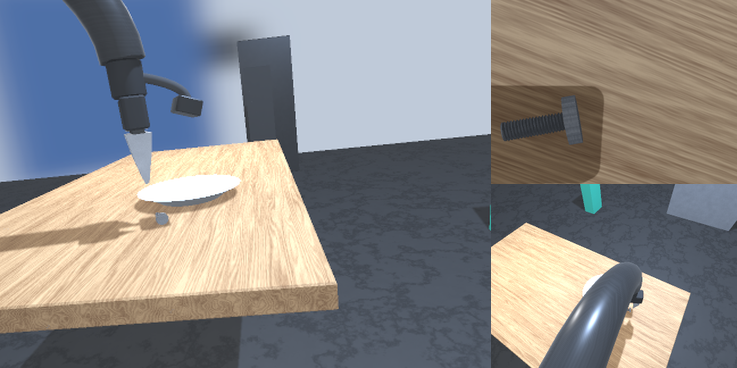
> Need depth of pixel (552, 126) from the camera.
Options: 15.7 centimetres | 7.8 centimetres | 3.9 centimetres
15.7 centimetres
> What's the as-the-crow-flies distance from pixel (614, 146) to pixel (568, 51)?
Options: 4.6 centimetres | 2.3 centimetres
4.6 centimetres
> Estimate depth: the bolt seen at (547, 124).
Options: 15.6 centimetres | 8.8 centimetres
15.6 centimetres
